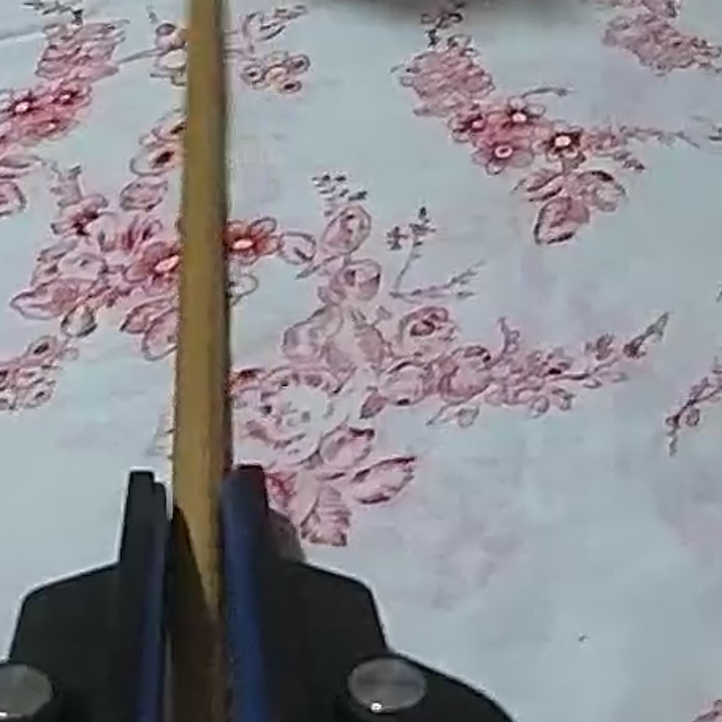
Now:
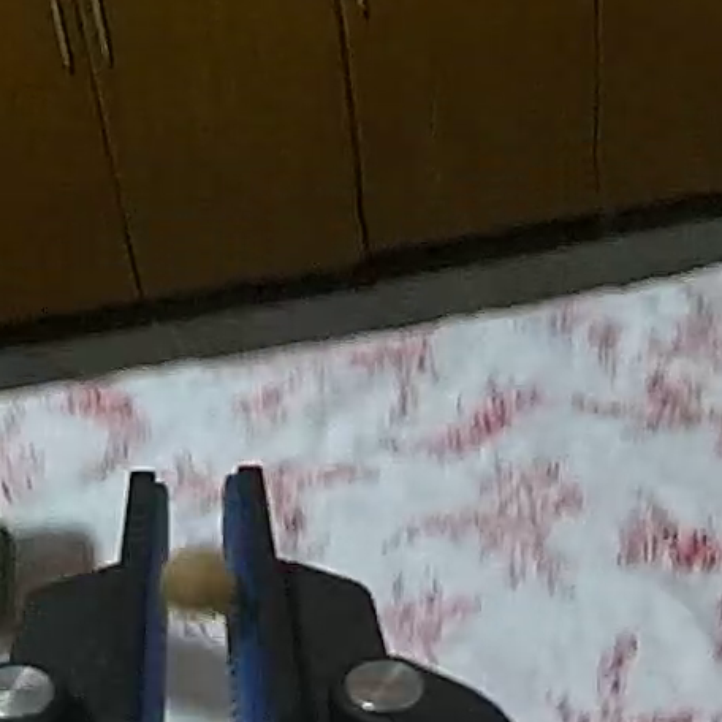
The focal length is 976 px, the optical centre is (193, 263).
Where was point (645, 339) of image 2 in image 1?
out of view
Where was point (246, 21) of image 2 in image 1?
out of view
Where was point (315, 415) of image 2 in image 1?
out of view
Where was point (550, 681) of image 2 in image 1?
out of view
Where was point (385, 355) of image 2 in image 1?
out of view
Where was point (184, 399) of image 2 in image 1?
out of view
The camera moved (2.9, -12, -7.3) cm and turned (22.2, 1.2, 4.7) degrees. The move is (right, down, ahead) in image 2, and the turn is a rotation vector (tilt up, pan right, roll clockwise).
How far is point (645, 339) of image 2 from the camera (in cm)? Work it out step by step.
In image 1: out of view, so can't triangulate
Estimated depth ≈ 41.0 cm
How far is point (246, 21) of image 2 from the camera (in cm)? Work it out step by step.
In image 1: out of view, so can't triangulate
Estimated depth ≈ 140.6 cm
